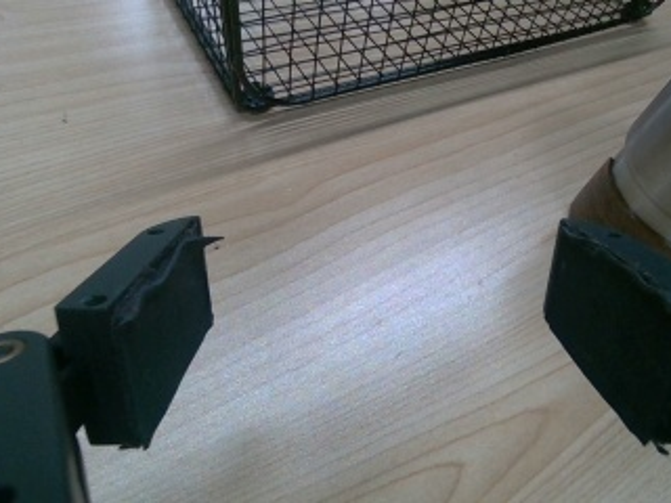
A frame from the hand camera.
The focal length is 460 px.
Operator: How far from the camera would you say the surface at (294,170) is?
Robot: Estimated at 0.212 metres.
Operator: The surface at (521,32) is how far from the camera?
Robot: Its depth is about 0.298 metres.
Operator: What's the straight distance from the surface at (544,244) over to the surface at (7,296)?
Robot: It comes to 0.217 metres.
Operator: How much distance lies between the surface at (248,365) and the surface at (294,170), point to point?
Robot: Somewhere around 0.093 metres.
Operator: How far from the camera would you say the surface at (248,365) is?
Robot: 0.161 metres, roughly.
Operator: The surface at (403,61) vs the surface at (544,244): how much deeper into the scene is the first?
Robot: The surface at (403,61) sits 0.059 metres further back.
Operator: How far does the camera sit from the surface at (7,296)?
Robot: Around 0.166 metres.
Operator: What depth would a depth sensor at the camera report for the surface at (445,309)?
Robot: The depth is 0.181 metres.
